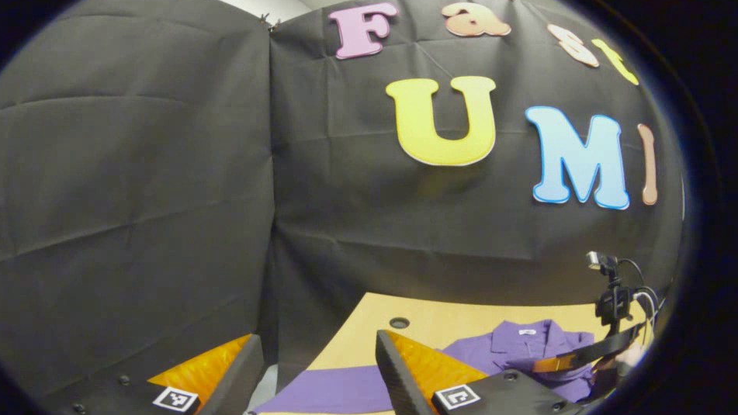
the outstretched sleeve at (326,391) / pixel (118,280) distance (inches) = 23.1
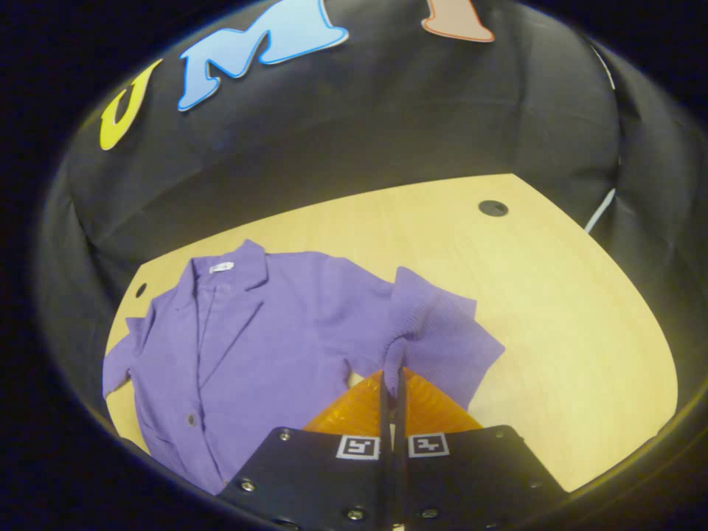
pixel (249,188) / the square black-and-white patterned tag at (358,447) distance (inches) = 21.4
